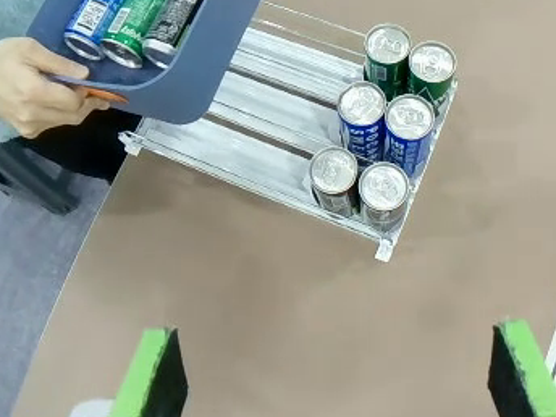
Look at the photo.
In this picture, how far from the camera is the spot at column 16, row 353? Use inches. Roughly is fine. 65 inches.
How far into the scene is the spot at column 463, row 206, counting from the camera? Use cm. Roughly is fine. 69 centimeters.
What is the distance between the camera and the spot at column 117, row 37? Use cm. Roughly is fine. 55 centimeters.
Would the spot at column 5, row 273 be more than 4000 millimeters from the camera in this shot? No.
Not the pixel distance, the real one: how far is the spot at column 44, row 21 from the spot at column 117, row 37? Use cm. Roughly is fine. 9 centimeters.
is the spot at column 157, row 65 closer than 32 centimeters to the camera No.
